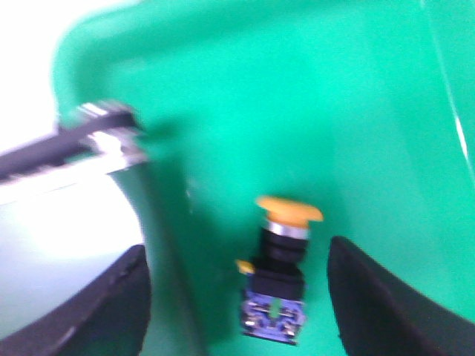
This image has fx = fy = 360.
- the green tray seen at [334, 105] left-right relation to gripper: right
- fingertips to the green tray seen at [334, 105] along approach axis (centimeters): 14.7
